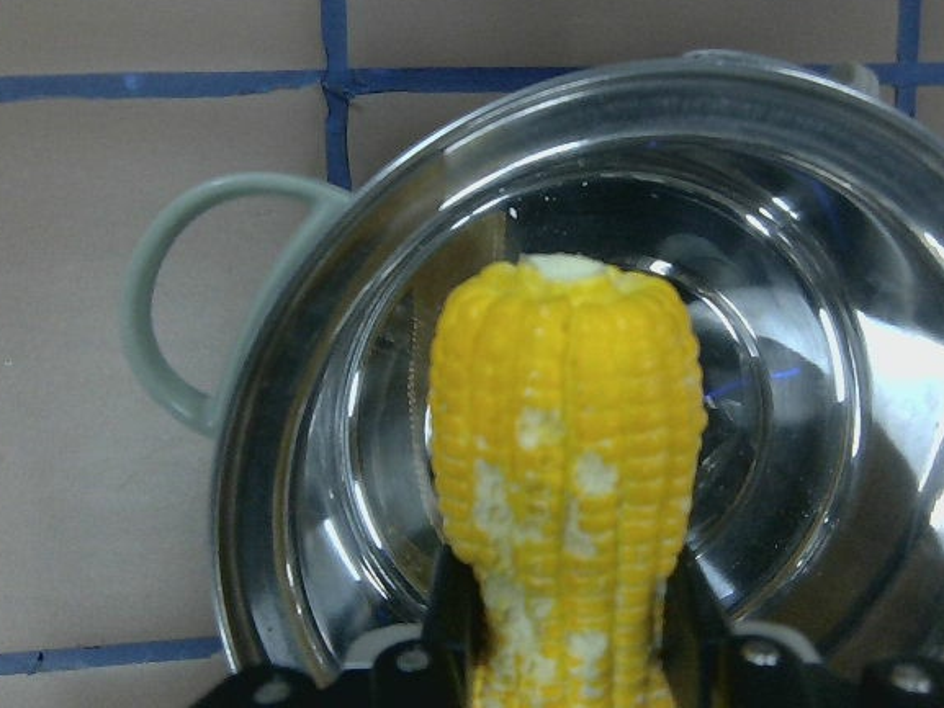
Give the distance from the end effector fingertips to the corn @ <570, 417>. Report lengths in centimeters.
5.4cm
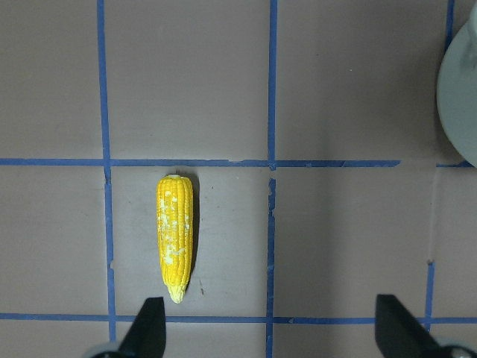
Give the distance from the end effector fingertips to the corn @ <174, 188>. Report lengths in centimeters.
32.3cm
